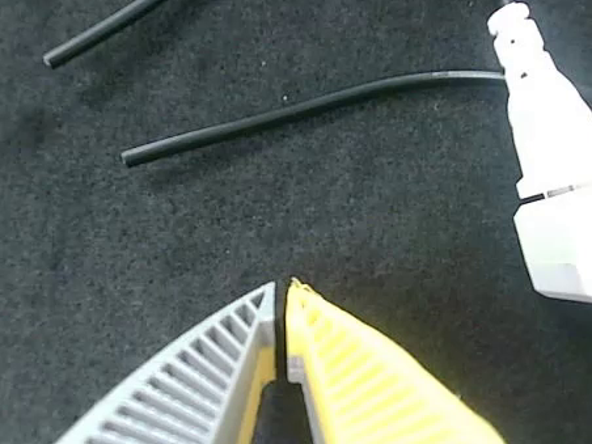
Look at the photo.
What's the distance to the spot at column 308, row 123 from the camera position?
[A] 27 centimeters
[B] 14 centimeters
[B]
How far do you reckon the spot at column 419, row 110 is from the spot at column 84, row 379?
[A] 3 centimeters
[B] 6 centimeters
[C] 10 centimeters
[C]
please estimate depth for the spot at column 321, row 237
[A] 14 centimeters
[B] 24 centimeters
[A]
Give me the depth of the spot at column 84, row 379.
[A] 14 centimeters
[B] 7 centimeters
[A]
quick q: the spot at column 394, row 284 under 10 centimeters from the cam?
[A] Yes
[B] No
[B]
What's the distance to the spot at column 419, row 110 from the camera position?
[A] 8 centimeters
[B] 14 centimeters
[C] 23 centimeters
[B]
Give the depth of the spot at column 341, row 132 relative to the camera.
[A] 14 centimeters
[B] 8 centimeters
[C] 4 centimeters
[A]
